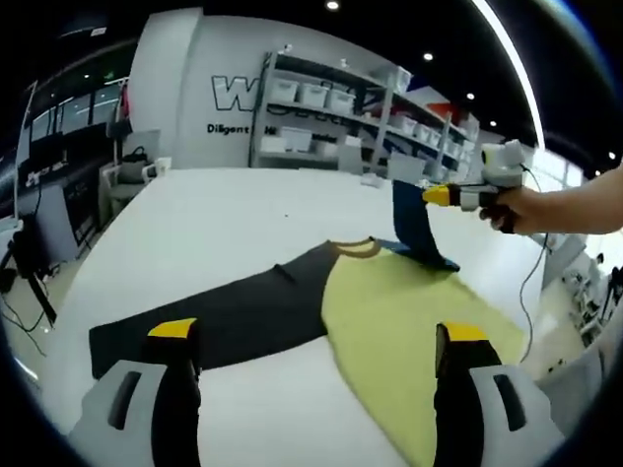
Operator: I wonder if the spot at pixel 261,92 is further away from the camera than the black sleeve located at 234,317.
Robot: yep
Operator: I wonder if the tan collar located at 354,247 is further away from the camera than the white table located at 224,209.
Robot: nope
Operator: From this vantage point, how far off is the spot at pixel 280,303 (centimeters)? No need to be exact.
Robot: 27 cm from the camera.
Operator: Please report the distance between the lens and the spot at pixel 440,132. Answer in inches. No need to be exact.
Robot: About 131 in.
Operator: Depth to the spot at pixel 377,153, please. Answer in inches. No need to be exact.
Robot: 97 in, roughly.
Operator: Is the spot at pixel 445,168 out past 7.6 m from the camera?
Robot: nope
